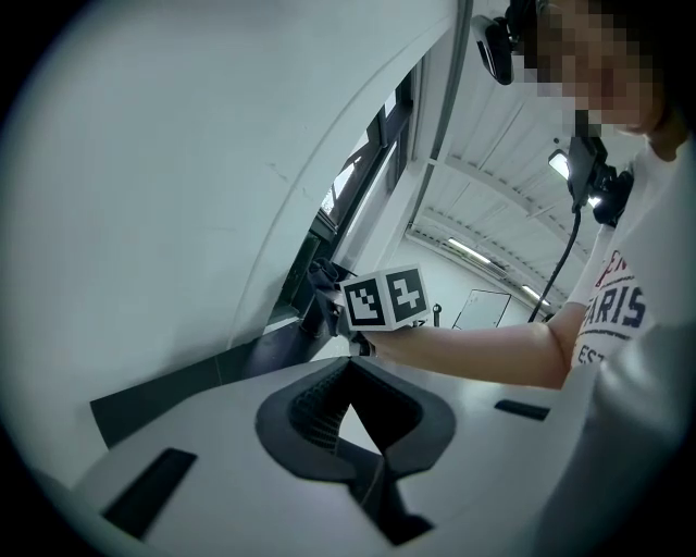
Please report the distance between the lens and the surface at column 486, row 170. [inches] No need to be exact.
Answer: 63 in
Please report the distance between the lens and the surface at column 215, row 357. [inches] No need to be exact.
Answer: 7 in
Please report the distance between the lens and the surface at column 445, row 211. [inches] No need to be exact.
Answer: 127 in
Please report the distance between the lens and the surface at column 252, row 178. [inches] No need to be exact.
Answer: 6 in
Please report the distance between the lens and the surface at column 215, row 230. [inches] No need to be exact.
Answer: 6 in
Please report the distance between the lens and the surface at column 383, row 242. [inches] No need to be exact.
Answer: 76 in
